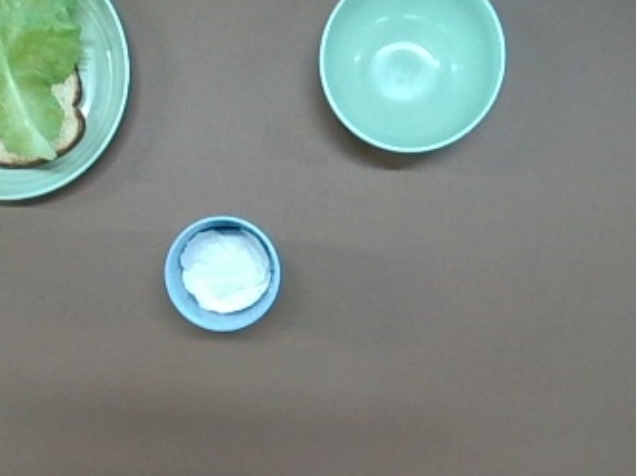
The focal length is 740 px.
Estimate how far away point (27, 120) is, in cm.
54.5
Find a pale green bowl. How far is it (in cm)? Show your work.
Pixel: (414, 39)
Endpoints: (320, 58), (505, 58)
Size in pixels = 505 − 320 = 185 px
Physical size ≈ 13.5 cm
Distance = focal length × physical size / size in pixels = 740 × 13.5 / 185 = 54.0 cm
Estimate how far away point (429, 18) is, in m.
0.56
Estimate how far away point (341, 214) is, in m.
0.60
